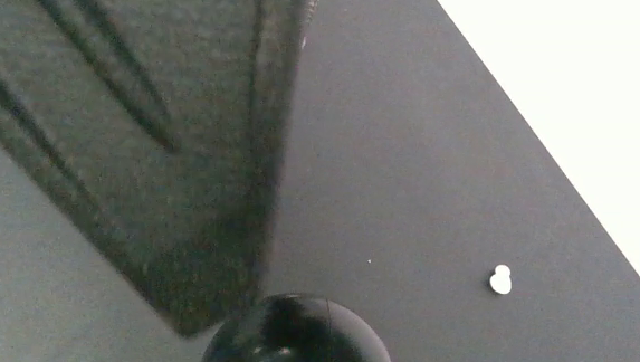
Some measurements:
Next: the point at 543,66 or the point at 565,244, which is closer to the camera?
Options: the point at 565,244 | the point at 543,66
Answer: the point at 565,244
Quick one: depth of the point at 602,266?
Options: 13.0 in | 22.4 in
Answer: 22.4 in
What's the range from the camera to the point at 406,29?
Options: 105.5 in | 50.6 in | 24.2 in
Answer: 24.2 in
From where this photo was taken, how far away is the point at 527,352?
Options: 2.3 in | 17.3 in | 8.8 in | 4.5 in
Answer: 17.3 in
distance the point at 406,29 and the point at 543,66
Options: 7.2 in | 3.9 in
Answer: 7.2 in
